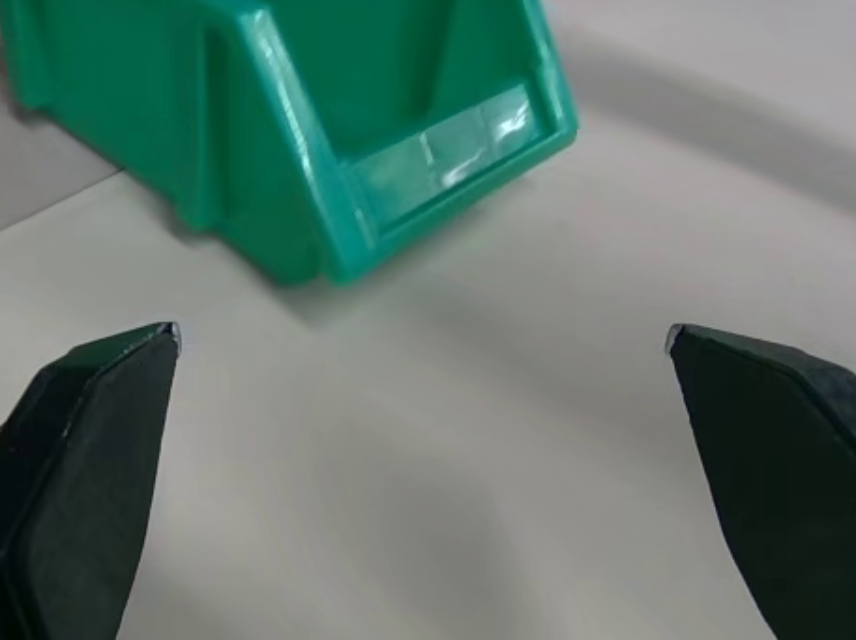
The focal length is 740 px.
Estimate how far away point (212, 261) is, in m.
0.210
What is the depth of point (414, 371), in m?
0.192
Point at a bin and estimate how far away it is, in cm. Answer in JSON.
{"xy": [257, 68], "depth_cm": 15.8}
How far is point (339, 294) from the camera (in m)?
0.209
